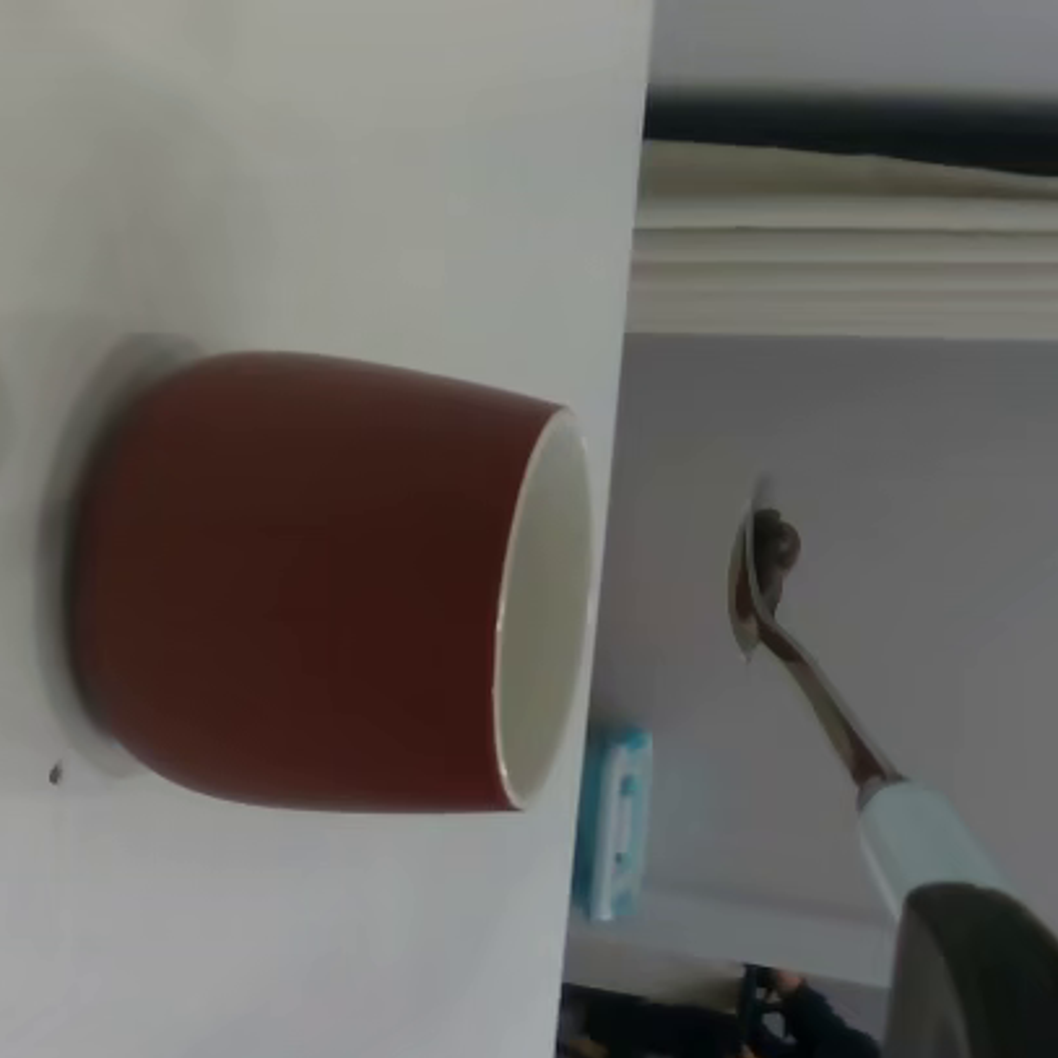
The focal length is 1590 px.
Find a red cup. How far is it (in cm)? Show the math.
Position in the image: (302, 586)
Edges: (303, 810), (355, 363)
Span in pixels = √((355 - 303)² + (810 - 363)²) = 450 px
True span ≈ 8.9 cm
Distance from the camera = focal length · true span / span in pixels = 1590 · 8.9 / 450 = 31.4 cm
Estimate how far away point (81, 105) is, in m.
0.299
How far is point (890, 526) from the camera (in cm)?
149.3
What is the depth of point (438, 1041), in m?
0.611
